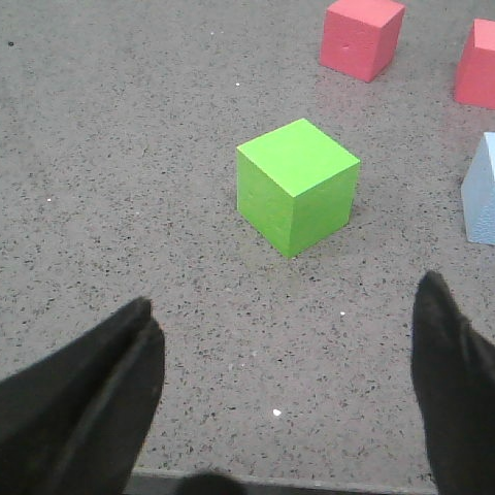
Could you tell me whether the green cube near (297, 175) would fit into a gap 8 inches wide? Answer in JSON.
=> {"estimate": true}
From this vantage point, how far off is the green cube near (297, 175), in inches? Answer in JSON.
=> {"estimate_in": 12.6}
